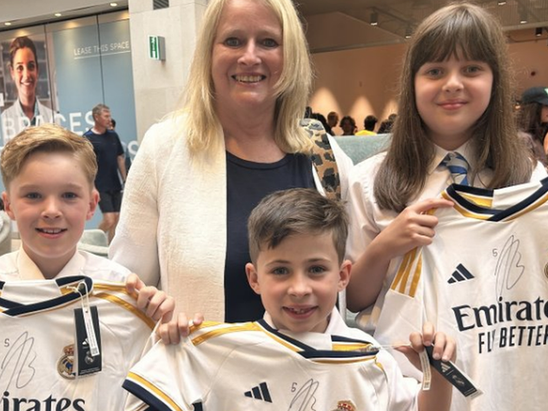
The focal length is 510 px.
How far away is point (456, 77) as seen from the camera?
1.47 meters

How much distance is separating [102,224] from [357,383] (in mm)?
6564

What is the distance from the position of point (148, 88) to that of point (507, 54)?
6.19 m

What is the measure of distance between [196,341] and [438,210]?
765mm

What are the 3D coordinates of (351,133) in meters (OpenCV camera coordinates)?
(1.41, -1.32, 9.57)

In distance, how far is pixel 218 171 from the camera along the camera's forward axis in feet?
5.11

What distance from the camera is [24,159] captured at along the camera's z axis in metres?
1.37

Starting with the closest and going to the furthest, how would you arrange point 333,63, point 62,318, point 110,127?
1. point 62,318
2. point 110,127
3. point 333,63

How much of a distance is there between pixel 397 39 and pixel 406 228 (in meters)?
8.25

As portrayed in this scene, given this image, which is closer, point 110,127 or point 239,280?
point 239,280

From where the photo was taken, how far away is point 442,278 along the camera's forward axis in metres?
1.46

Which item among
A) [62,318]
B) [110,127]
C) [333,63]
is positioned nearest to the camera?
[62,318]

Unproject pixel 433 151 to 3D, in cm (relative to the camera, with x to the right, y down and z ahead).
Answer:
(48, -16, 158)

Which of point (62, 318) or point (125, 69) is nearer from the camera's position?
point (62, 318)

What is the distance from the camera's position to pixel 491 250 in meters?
1.50

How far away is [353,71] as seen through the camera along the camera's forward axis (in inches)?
518

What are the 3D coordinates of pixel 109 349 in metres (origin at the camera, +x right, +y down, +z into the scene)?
(-0.43, 0.38, 1.33)

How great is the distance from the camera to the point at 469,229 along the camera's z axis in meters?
1.50

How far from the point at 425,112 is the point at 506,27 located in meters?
7.64

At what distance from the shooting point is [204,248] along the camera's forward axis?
58.9 inches

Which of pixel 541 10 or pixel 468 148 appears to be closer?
pixel 468 148

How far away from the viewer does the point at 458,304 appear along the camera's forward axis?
1457 millimetres

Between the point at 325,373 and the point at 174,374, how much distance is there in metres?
0.35
